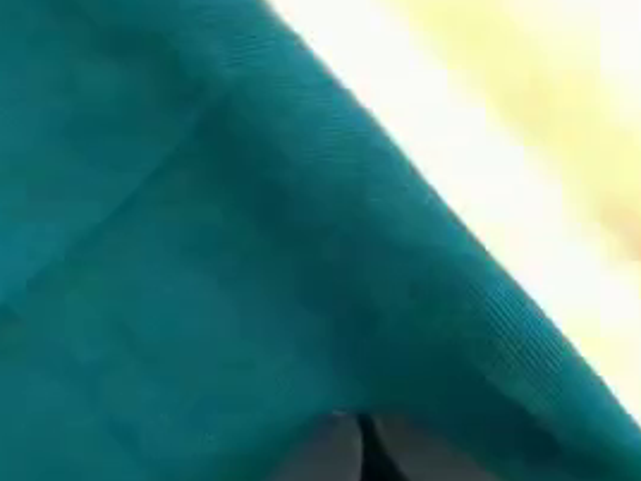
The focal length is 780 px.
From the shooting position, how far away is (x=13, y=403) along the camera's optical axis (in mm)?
103

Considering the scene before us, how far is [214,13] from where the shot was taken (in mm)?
105

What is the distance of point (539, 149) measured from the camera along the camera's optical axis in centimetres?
11.5

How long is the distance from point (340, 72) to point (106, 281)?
44 millimetres

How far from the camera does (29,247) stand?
0.10 meters

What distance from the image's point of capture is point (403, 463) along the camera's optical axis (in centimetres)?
8.3

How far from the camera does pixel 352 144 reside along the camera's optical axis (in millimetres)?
105

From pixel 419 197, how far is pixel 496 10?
32mm

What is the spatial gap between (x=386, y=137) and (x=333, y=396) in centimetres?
3.6

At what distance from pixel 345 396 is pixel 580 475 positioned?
0.03 m

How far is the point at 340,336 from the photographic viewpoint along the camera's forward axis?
10.6 centimetres

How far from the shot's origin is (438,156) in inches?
4.44

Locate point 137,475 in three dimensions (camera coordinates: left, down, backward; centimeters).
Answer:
(2.6, 3.3, -10.4)

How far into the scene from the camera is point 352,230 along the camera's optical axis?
0.344 ft

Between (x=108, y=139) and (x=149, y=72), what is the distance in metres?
0.01

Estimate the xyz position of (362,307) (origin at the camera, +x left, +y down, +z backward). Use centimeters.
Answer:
(-0.6, 0.9, -10.6)

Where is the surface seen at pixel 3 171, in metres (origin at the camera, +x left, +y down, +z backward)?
(0.043, -0.009, -0.105)

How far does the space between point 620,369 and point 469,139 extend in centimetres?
4.0
